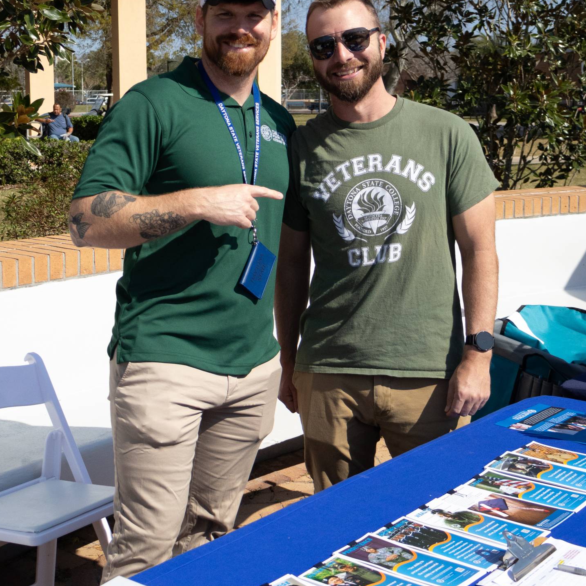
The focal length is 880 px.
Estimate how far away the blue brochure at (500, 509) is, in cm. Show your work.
Opposite edges: (443, 495), (566, 518)
True size: about 24.9 cm
Apparent size = sqrt((566 - 443)^2 + (518 - 495)^2) = 125 px
Distance = focal length * true size / apparent size = 880 * 24.9 / 125 = 175.3 cm
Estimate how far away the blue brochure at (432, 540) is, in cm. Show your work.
Opposite edges: (386, 525), (501, 561)
True size: about 21.9 cm
Apparent size = sqrt((501 - 386)^2 + (561 - 525)^2) = 121 px
Distance = focal length * true size / apparent size = 880 * 21.9 / 121 = 159.3 cm
